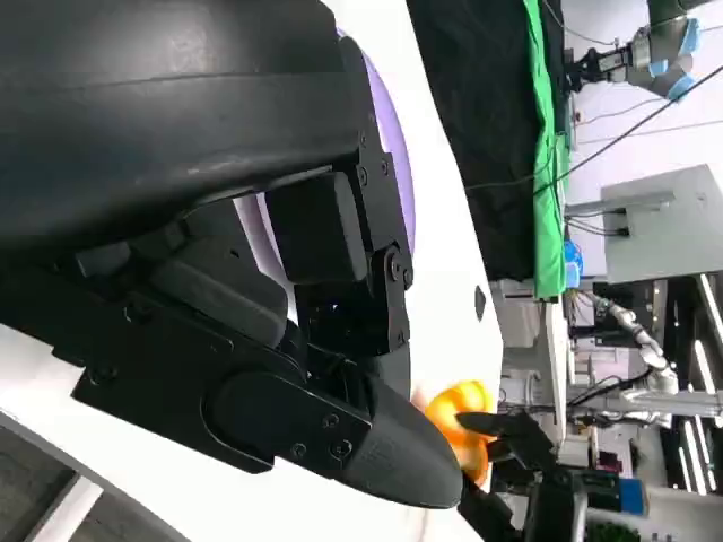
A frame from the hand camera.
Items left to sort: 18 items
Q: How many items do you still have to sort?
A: 18 items
Q: What distance separates the spot at pixel 473,403 from the camera? Use a full sentence.
A: Along the camera's viewing axis, the spot at pixel 473,403 is 15.8 inches out.
Q: Is the spot at pixel 486,420 nearer the camera than the spot at pixel 556,489 is? (yes/no)
A: No.
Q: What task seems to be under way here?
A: An orange object is being handled at the table, perhaps to be moved somewhere else.
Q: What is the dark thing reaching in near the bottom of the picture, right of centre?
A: It looks like another black robot gripper.
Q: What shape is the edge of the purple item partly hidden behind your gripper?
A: Curved, like part of a circle
Q: What's the depth to the spot at 462,405? Use a full sentence.
A: Relative to the camera, the spot at 462,405 sits at a depth of 15.4 inches.
